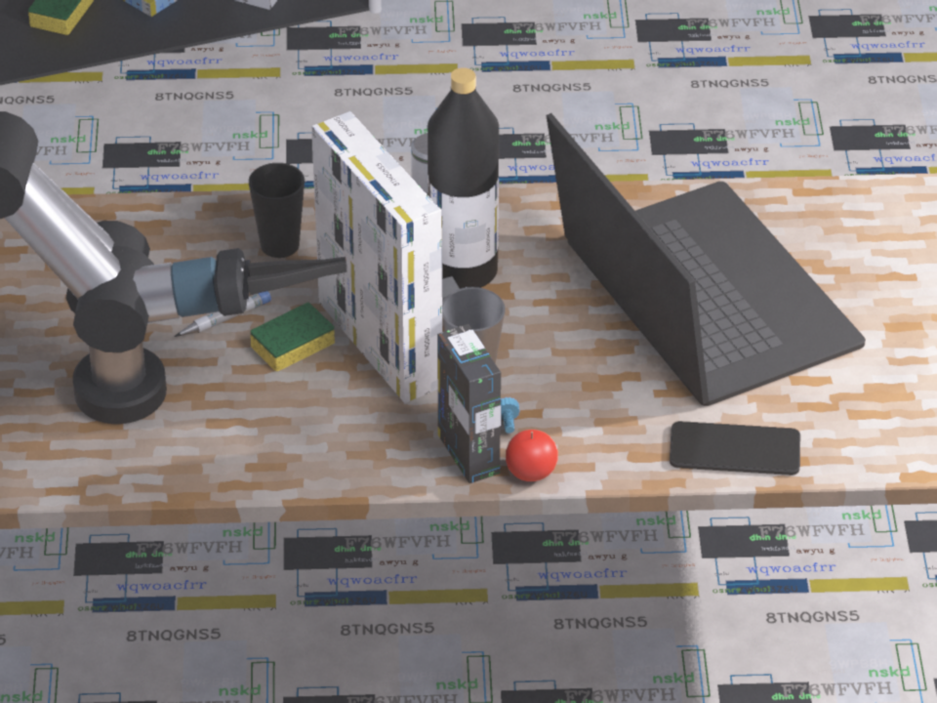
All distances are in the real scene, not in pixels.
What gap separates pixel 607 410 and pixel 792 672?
731 millimetres

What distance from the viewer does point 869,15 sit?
5.492 metres

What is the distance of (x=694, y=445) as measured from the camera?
379.3 cm

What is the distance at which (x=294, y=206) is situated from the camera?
3989 millimetres

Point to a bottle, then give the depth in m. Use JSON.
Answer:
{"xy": [466, 182], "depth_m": 3.880}

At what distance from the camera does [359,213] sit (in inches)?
147.94

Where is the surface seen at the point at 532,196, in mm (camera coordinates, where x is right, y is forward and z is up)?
(83, 4136, 201)

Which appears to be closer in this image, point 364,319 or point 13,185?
point 13,185

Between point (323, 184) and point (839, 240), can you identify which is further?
point (839, 240)

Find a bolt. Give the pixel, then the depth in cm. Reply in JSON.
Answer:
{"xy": [509, 413], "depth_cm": 381.7}

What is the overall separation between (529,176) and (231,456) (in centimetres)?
149.8

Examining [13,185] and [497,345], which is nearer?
[13,185]

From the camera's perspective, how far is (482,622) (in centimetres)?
447.7

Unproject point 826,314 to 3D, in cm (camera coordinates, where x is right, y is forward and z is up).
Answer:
(44.5, 395.4, 4.6)

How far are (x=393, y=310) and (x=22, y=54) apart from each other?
1.814 m

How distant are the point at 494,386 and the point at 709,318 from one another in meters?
0.399

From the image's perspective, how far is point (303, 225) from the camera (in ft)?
13.435

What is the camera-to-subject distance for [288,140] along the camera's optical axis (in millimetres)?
5247

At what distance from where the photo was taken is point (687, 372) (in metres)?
3.844
